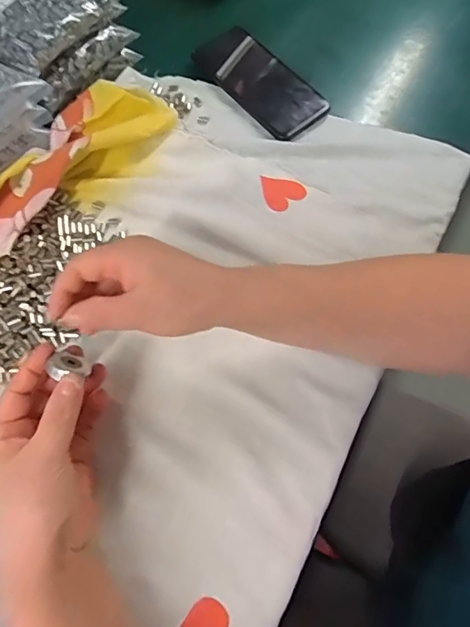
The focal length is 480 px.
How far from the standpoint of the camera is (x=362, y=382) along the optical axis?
1.350 feet

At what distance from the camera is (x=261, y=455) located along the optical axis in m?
0.395

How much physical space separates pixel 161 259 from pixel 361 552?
0.414 metres

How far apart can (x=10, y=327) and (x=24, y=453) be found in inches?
5.13

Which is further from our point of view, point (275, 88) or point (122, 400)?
point (275, 88)

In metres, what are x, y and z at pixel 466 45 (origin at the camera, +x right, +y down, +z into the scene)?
(0.283, -0.327, 0.553)

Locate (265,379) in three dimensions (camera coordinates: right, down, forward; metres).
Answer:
(0.024, 0.049, 0.414)

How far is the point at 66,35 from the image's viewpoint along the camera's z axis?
418 mm

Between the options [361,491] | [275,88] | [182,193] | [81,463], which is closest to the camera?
[81,463]

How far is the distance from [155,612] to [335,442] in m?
0.165

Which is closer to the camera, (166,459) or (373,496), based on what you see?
(166,459)

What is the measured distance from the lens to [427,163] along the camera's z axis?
498 millimetres

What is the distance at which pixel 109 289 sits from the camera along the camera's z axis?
328 mm

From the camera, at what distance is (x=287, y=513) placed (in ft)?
1.264

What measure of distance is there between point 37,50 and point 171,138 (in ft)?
0.504

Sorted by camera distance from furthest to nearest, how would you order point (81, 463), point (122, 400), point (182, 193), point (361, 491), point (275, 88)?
1. point (361, 491)
2. point (275, 88)
3. point (182, 193)
4. point (122, 400)
5. point (81, 463)

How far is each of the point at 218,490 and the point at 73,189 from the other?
0.291 m

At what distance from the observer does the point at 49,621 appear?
0.289m

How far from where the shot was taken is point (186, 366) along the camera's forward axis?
40.9cm

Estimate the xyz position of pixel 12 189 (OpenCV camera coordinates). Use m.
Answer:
(-0.205, -0.114, 0.419)

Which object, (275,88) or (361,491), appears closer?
(275,88)

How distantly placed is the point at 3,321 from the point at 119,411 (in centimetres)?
12.4

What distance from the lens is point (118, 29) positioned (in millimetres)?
469
